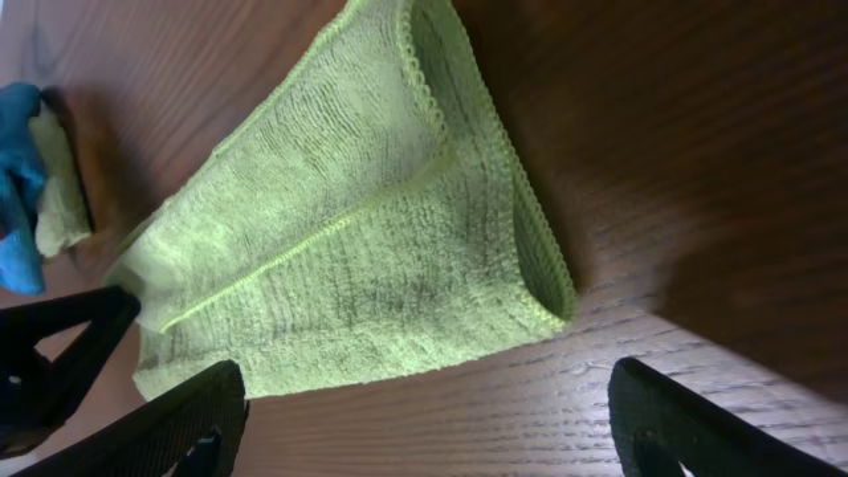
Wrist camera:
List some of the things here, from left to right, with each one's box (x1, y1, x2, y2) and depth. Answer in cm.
beige cloth: [29, 106, 91, 257]; 35.0 cm
green cloth: [111, 0, 574, 399]; 14.2 cm

